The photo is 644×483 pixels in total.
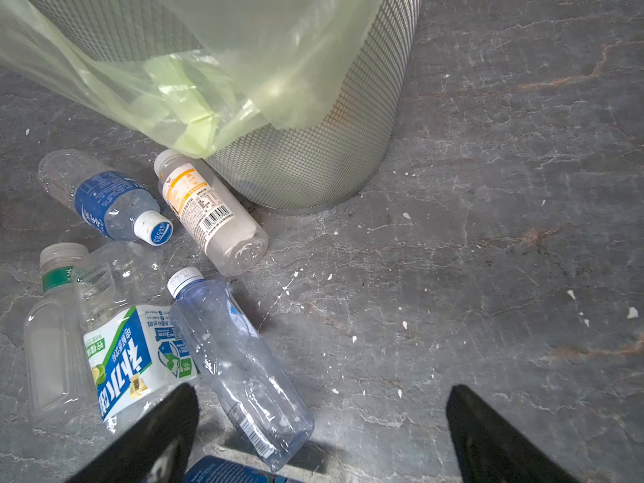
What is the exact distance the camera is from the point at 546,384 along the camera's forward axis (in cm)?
23.2

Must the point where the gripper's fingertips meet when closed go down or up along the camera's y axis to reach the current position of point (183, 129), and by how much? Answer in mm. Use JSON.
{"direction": "up", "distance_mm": 101}

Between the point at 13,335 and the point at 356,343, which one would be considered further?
the point at 13,335

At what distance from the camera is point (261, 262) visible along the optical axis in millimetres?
300

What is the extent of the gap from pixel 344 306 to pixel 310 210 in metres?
0.106

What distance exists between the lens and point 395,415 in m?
0.242

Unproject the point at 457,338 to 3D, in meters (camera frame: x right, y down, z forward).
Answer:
(0.125, 0.084, 0.251)

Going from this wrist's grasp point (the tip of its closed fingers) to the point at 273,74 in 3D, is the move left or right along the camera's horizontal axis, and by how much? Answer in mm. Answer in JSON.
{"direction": "left", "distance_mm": 17}

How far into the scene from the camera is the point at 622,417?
8.63 inches

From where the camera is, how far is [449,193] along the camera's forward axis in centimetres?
28.8

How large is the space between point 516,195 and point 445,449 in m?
0.235

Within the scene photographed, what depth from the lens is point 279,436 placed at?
0.680ft

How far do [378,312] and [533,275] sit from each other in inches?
5.91

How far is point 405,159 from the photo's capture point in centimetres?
30.7

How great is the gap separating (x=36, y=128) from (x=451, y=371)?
632mm

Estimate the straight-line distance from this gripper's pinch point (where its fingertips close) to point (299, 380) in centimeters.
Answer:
18.5

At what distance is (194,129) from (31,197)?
1.370 ft

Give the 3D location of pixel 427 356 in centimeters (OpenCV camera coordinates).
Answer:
(9.7, 10.0, 25.1)

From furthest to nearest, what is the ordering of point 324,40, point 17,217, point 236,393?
point 17,217 > point 236,393 > point 324,40

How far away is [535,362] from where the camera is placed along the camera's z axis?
23.7 cm

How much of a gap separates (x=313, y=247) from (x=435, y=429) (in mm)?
192

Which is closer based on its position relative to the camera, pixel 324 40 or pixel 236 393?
pixel 324 40

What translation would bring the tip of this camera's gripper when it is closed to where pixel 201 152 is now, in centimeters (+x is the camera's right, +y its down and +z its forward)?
(-5.9, -9.2, 4.0)

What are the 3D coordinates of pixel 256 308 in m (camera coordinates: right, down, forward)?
(-0.070, 0.067, 0.287)

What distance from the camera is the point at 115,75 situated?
119mm

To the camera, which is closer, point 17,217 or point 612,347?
point 612,347

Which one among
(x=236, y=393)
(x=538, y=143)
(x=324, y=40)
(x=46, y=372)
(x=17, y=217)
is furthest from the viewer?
(x=17, y=217)
